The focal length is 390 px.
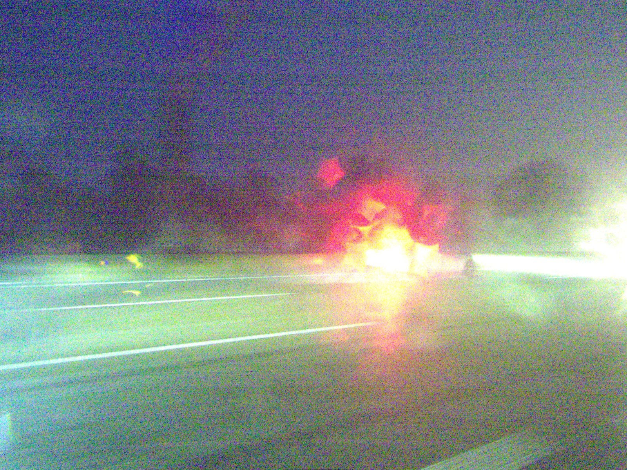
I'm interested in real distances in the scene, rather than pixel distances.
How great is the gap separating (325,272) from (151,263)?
606 centimetres

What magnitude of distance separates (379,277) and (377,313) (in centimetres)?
587

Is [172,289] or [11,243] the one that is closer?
[172,289]

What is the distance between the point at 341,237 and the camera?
13.5 m

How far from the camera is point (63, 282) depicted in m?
11.1

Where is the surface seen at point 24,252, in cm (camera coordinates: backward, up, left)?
(-1380, -58, 1004)

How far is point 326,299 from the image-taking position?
8.90 metres

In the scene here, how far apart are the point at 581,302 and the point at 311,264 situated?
31.0 ft

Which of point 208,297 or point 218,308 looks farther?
point 208,297

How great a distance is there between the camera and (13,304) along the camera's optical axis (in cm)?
771

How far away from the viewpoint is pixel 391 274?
44.6ft

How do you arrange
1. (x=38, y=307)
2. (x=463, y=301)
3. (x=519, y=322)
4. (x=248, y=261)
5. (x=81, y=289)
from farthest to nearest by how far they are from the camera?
1. (x=248, y=261)
2. (x=81, y=289)
3. (x=463, y=301)
4. (x=38, y=307)
5. (x=519, y=322)

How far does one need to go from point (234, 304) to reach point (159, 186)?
8331mm

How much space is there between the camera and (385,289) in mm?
10542

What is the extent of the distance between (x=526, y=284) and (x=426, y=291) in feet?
15.6

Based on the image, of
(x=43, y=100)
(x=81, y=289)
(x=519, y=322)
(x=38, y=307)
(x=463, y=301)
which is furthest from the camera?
(x=81, y=289)

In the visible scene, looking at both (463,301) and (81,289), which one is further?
(81,289)

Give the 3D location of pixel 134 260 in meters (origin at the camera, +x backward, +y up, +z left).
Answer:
(-12.86, -0.82, 5.86)

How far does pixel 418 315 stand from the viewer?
23.3ft

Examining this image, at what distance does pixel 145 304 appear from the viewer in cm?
806

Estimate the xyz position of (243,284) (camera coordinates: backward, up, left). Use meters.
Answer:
(-10.77, -1.33, 1.93)

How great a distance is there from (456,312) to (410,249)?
642 centimetres

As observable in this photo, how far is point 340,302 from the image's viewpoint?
8.46 m
